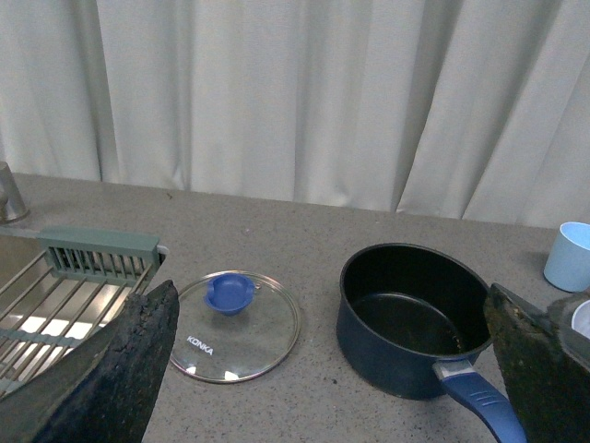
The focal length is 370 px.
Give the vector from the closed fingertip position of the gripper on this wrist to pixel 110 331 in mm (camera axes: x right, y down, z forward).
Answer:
(-49, 3, -26)

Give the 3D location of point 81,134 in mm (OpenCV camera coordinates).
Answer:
(-403, -176, 691)

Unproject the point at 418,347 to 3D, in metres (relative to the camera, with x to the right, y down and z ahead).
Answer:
(0.147, 0.143, 0.437)

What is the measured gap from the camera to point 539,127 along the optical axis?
0.577 metres

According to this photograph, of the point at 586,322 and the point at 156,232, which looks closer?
the point at 586,322

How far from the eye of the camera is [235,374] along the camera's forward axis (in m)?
0.397

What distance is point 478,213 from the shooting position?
0.692m

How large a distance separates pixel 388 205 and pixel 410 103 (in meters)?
0.189

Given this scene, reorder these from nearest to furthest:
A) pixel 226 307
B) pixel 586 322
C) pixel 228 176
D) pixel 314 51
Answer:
pixel 226 307 < pixel 586 322 < pixel 314 51 < pixel 228 176

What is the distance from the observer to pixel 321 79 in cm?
60.0

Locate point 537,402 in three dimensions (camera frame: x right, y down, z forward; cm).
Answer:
(5.3, 3.8, 7.9)

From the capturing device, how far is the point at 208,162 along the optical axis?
0.700m

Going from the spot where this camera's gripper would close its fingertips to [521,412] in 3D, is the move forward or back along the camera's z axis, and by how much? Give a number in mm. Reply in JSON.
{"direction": "back", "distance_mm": 18}

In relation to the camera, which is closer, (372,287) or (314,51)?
(372,287)

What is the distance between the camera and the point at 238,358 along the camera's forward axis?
1.361 ft

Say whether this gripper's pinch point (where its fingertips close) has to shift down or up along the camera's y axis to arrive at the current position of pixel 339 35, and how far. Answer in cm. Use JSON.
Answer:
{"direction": "up", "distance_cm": 31.1}

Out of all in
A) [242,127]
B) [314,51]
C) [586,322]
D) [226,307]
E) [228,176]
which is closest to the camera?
[226,307]

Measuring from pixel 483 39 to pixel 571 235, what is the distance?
32.2cm

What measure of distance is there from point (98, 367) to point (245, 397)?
0.344 m

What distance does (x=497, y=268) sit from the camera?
0.587 meters

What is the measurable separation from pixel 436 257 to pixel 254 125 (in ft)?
1.229

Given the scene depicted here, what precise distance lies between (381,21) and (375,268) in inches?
13.97

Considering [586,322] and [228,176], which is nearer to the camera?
[586,322]

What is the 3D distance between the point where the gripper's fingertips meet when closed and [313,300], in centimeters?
40.7

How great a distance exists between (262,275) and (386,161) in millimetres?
303

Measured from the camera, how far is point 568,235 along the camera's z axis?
1.821 ft

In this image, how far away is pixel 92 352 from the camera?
0.070 m
